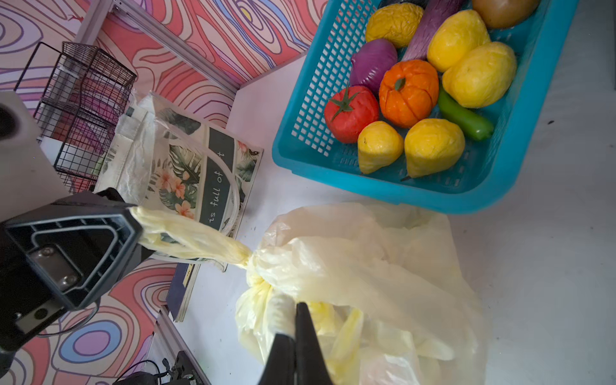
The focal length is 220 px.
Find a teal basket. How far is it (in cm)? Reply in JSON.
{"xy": [491, 175], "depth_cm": 14.2}
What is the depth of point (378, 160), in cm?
27.5
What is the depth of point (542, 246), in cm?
18.8
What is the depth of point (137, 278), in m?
0.632
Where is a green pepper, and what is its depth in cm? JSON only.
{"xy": [478, 127], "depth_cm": 22.6}
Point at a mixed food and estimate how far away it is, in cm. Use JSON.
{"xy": [454, 71], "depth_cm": 23.6}
